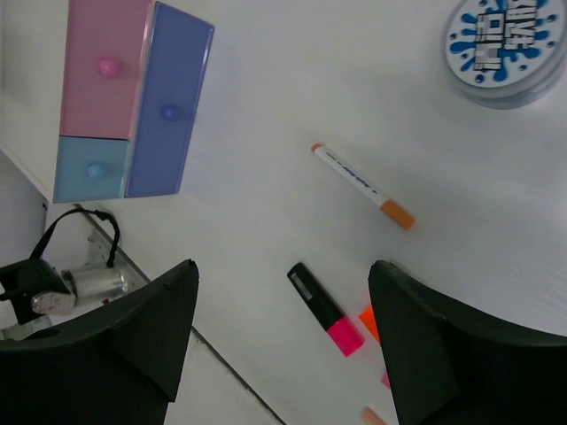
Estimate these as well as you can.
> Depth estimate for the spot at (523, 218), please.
25cm.
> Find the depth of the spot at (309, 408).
39cm.
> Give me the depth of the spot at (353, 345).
34cm.
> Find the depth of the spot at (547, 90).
24cm.
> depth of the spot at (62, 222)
74cm.
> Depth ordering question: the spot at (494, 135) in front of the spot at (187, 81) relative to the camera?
Yes.
